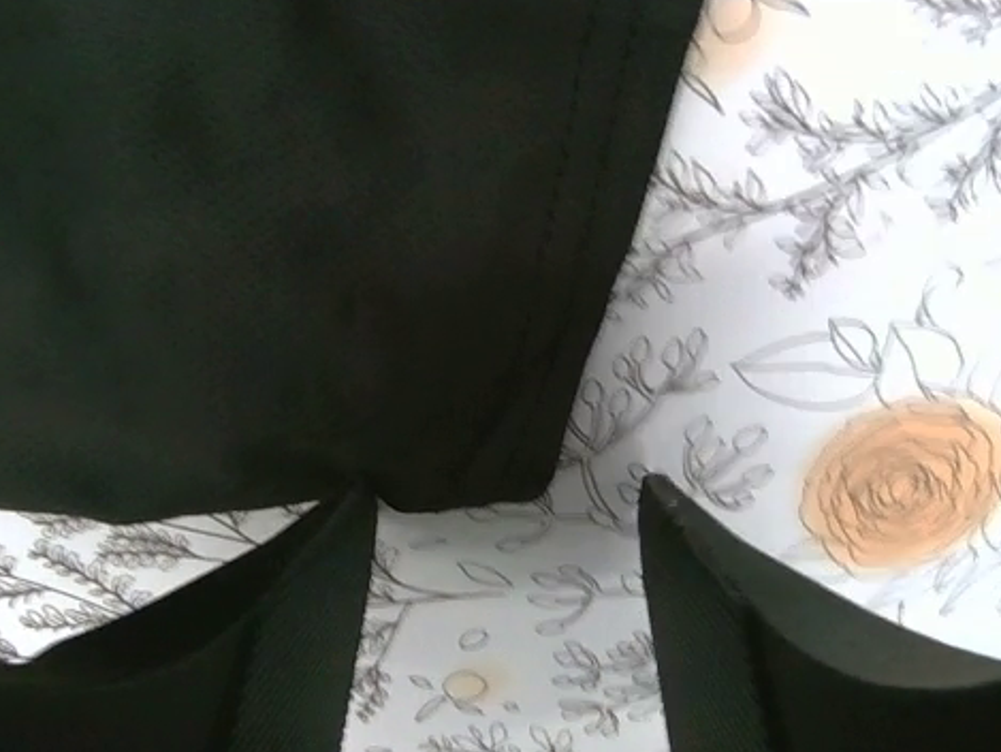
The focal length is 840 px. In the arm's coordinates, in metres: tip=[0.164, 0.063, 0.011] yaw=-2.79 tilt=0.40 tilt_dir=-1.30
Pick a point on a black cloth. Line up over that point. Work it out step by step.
Black cloth: pixel (240, 176)
Spot straight below the gripper: (504, 487)
Offset right in the picture ≈ -0.038 m
Offset up in the picture ≈ 0.056 m
Picture right, in the arm's axes = (cos(yaw), sin(yaw)) = (cos(-2.79), sin(-2.79)) = (-0.939, -0.344)
Picture up, in the arm's axes = (-sin(yaw), cos(yaw)) = (0.344, -0.939)
Move = offset right × picture right + offset up × picture up = -0.038 × (-0.939, -0.344) + 0.056 × (0.344, -0.939) = (0.055, -0.040) m
Goal = tip + move = (0.164, 0.063) + (0.055, -0.040) = (0.219, 0.023) m
Distance to move = √(0.055² + (-0.040)²) = 0.068 m
Lined up already (within 0.02 m)? 0.068 ≥ 0.02, so no
